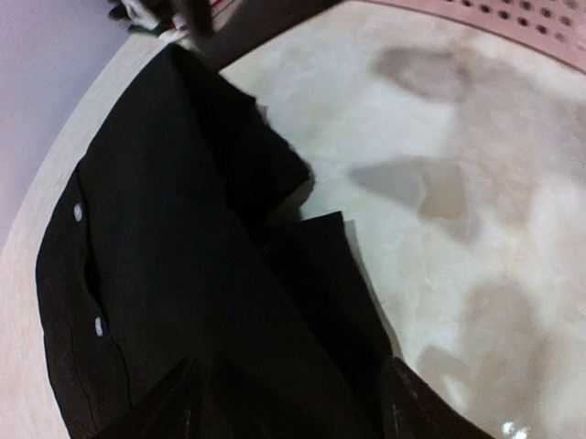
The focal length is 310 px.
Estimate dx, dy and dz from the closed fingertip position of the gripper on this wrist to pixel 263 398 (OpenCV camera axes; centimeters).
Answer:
(-1.1, 1.6, 1.0)

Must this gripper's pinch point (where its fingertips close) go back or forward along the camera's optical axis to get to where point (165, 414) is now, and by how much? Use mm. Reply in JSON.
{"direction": "back", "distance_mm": 30}

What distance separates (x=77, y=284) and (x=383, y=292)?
202 millimetres

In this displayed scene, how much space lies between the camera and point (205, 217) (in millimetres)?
128

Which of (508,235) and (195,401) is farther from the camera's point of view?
(508,235)

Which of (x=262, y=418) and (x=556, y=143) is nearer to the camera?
(x=262, y=418)

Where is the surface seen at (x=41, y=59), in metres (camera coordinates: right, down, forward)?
(-0.379, -0.236, 0.328)

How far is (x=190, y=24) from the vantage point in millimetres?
77

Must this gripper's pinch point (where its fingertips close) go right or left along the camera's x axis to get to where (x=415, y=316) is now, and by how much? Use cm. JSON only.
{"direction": "right", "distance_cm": 6.4}

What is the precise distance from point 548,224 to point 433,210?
7.0 cm

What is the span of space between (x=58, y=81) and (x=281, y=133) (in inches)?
16.64

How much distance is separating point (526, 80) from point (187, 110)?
0.218 m

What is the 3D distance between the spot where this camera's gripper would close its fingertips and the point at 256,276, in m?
0.040

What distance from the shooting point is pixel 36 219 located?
13.42 inches

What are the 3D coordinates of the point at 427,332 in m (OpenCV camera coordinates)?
(0.070, 0.061, 0.142)

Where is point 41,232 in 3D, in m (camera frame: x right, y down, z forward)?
(-0.330, 0.024, 0.322)

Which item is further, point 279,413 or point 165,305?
point 165,305

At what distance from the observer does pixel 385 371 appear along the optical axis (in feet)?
0.293

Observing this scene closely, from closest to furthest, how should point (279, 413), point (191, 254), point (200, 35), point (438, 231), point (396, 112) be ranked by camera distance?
point (200, 35)
point (279, 413)
point (191, 254)
point (438, 231)
point (396, 112)

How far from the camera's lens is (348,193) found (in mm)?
183

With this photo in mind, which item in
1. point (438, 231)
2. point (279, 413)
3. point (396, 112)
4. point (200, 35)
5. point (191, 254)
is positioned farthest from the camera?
point (396, 112)

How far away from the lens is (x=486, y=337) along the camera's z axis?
129mm

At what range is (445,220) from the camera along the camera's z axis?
157 mm

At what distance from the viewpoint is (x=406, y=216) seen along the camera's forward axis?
0.166 m

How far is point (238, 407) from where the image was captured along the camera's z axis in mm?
105

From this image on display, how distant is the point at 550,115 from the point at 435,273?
13.2 cm

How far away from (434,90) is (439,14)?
0.083m
